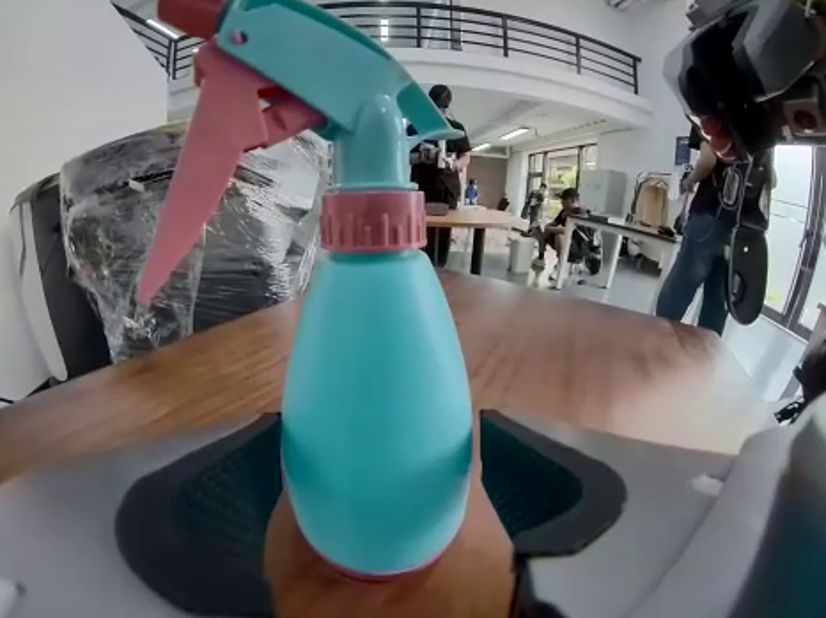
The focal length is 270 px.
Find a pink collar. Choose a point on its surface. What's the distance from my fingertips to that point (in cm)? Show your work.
Where the fingertips would meet: pixel (401, 407), depth ~ 11.0 cm
Pink collar: pixel (373, 220), depth ~ 6.6 cm
Ahead = object depth - fingertip depth = 6.6 - 11.0 = -4.4 cm
Right of the fingertips ~ -1.1 cm
Down from the fingertips ~ -7.0 cm
Distance = sqrt(ahead**2 + right**2 + down**2) = sqrt((-4.4)**2 + (-1.1)**2 + (-7.0)**2) = 8.3 cm
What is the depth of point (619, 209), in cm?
324.5
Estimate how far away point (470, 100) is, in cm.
345.0
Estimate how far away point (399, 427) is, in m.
0.060
